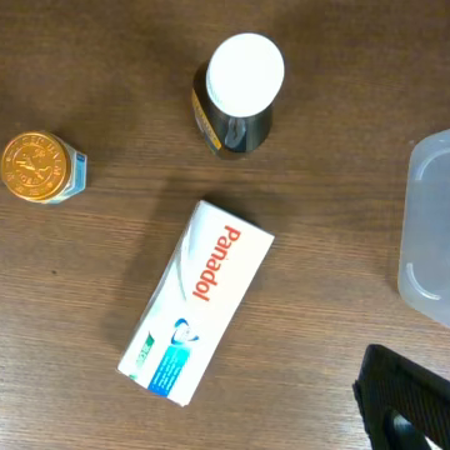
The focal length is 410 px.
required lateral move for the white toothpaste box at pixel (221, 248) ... right
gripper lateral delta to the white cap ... right: 1.3 inches
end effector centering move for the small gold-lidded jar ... left: 2.7 inches, then up: 0.1 inches
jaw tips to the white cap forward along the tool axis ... 4.1 inches
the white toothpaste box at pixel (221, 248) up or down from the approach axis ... down
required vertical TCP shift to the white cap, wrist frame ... up: 2.3 inches
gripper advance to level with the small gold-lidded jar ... 5.8 inches
